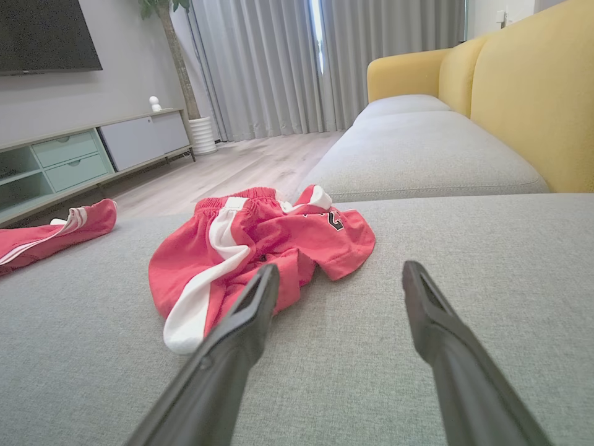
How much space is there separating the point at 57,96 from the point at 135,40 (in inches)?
40.14

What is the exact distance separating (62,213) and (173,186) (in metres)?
0.71

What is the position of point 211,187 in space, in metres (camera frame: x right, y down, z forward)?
(-0.586, -0.242, 2.233)

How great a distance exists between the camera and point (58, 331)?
308 millimetres

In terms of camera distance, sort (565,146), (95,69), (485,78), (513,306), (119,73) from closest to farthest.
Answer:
(513,306), (565,146), (485,78), (95,69), (119,73)

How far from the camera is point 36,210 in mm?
1897

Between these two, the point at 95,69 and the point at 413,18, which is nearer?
the point at 95,69

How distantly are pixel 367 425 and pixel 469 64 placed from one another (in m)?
1.75

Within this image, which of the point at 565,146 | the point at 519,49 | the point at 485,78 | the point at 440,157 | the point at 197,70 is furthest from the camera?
the point at 197,70

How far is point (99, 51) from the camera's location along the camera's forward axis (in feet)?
8.90

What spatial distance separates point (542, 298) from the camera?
213mm

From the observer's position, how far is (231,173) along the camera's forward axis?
2531 millimetres

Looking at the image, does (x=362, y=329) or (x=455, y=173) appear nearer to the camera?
(x=362, y=329)

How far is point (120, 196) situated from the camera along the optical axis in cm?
238.9

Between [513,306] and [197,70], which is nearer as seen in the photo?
[513,306]

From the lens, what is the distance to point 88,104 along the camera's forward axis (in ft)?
8.54

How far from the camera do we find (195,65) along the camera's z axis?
387.9 cm

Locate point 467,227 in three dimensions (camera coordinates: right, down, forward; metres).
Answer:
(0.196, 0.005, 0.331)

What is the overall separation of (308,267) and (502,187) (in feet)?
1.67

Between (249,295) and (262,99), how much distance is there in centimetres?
408.9

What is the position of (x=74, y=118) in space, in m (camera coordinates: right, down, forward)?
(-1.644, -0.770, 2.500)

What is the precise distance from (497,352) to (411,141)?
77.9 centimetres

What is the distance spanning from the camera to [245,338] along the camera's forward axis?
79 mm
